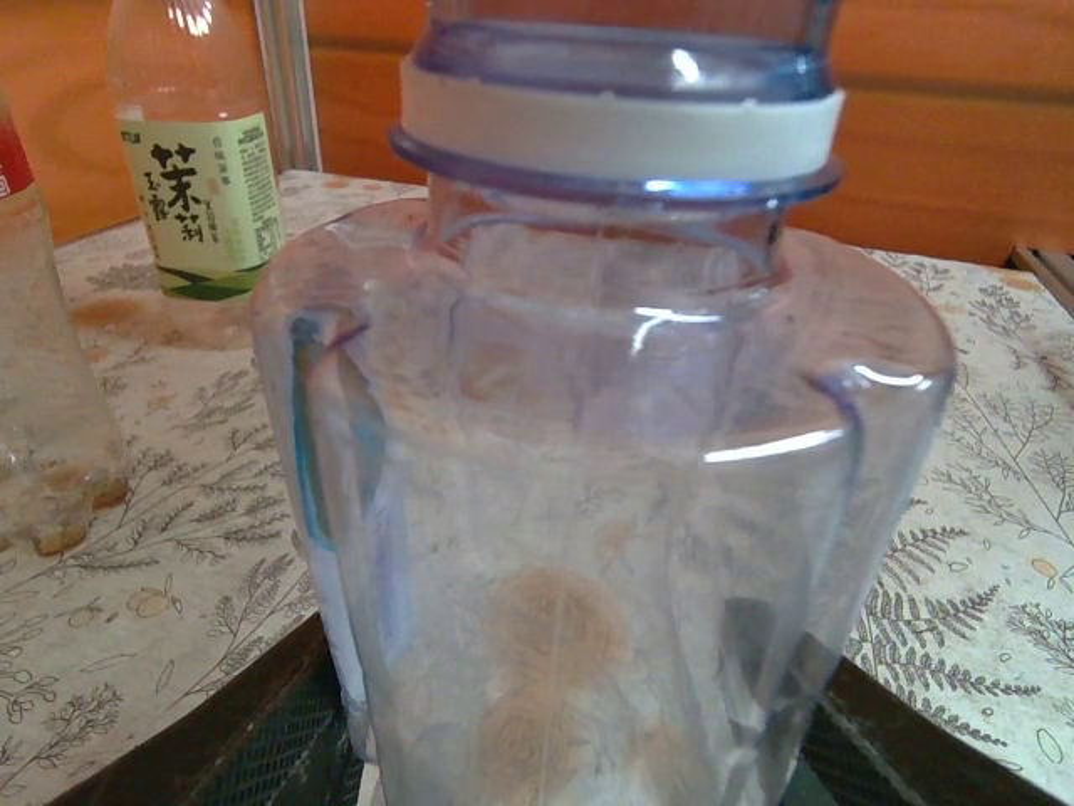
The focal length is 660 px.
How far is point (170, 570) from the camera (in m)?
0.223
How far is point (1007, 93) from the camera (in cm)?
52.0
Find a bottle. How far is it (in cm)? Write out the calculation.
Pixel: (185, 68)
Opposite edges: (134, 179), (272, 161)
Span in the image = sqrt((272 - 134)^2 + (179 - 161)^2) = 139 px
Physical span: about 6.3 cm
Distance = focal length * physical span / span in the image = 660 * 6.3 / 139 = 29.9 cm
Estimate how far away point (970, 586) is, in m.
0.233
